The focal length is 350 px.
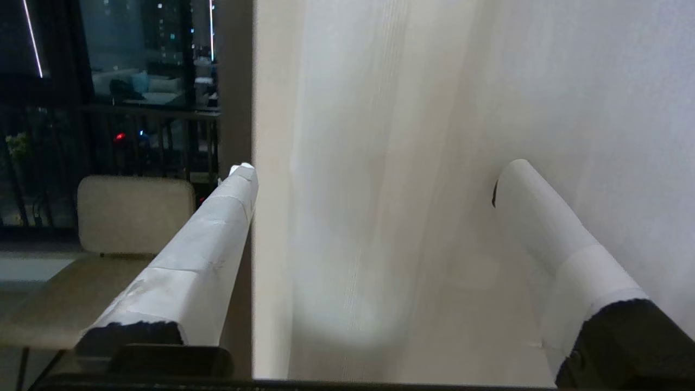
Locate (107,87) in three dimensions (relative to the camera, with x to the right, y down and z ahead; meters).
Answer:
(-1.147, -0.530, 1.654)

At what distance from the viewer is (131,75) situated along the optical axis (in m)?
1.647

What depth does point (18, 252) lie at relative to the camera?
1.822 m

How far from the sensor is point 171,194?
5.461 feet

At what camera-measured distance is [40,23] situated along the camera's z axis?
1521 millimetres

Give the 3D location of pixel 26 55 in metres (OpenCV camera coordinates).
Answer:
(-1.444, -0.643, 1.559)

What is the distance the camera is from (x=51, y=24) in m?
1.529

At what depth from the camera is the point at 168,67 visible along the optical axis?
1655 mm

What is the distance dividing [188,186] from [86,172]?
1.880 ft

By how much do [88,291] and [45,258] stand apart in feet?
1.927

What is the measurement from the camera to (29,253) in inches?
72.13

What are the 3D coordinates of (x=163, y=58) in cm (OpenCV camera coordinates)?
(-87.0, -65.6, 163.7)

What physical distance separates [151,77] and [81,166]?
23.78 inches

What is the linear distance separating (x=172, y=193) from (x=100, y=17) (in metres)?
0.840

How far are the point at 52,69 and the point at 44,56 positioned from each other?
2.26 inches

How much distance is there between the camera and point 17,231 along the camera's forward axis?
1865 mm

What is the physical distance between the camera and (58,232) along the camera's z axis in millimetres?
1893

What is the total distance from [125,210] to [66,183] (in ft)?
1.514
